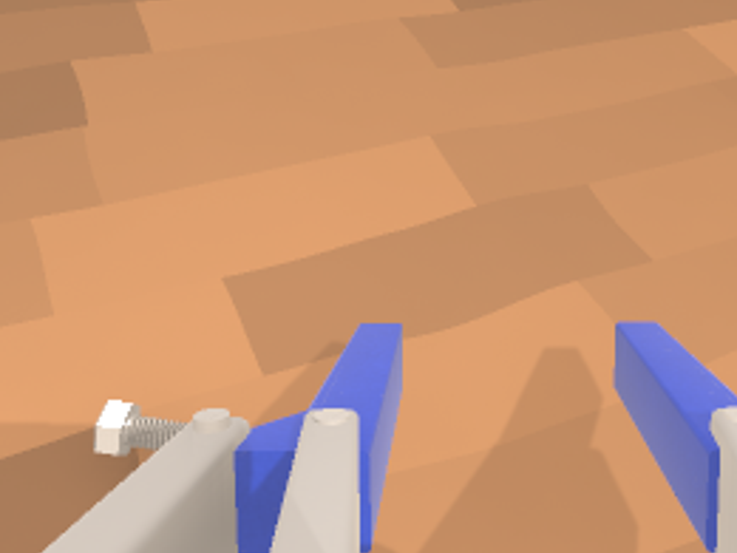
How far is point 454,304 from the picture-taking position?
192mm

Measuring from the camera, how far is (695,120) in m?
0.248

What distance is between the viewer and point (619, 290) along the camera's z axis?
19.8cm

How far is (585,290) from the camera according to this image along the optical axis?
197mm

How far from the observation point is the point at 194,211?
20.8cm
